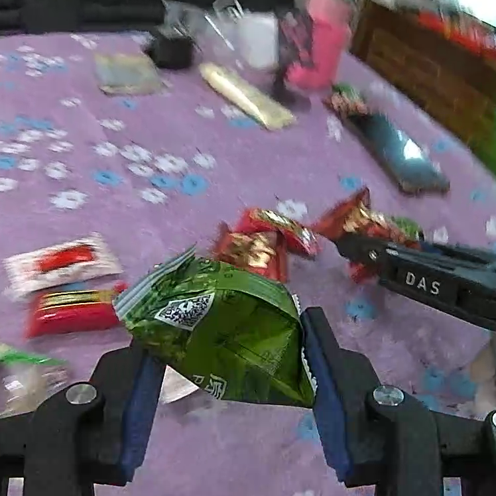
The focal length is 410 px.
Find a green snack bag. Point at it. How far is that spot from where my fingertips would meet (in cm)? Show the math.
Where the fingertips would meet: at (230, 317), depth ≈ 13.1 cm
Green snack bag: at (213, 320), depth ≈ 9.7 cm
Forward = object depth − fingertip depth = 9.7 − 13.1 = -3.4 cm
Right of the fingertips ≈ -0.4 cm
Down from the fingertips ≈ -0.8 cm
Distance = √(forward² + right² + down²) = √((-3.4)² + (-0.4)² + (-0.8)²) = 3.5 cm
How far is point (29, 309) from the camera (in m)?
0.232
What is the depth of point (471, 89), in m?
0.959
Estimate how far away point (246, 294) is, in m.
0.100
